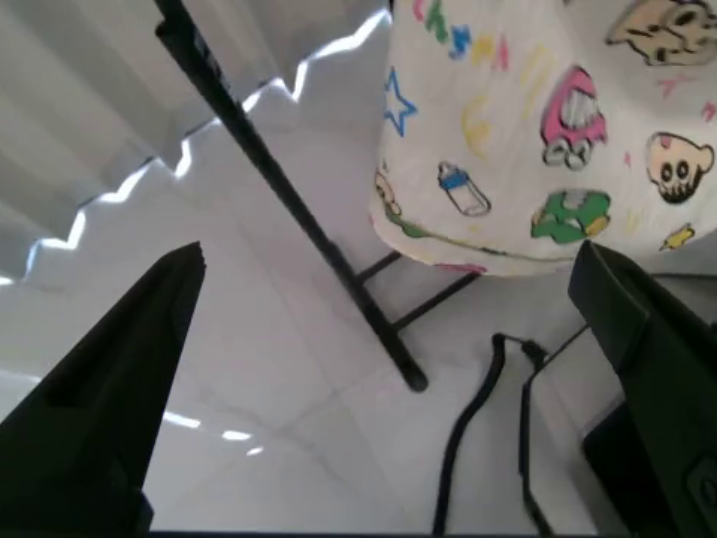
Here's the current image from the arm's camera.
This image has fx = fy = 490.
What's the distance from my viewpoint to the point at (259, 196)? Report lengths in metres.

1.300 metres.

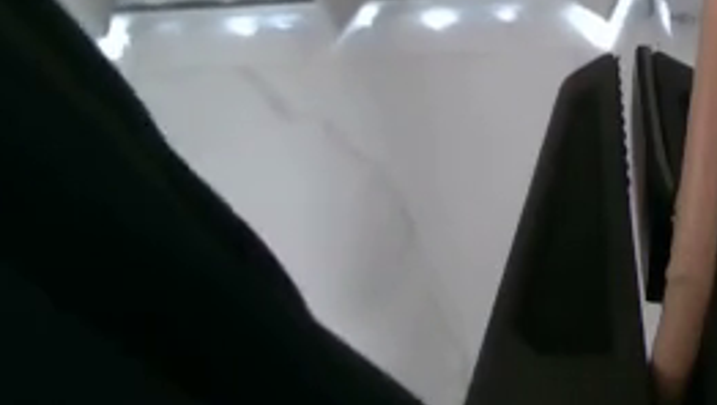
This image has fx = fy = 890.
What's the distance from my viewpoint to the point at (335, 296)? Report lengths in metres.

1.221 metres.

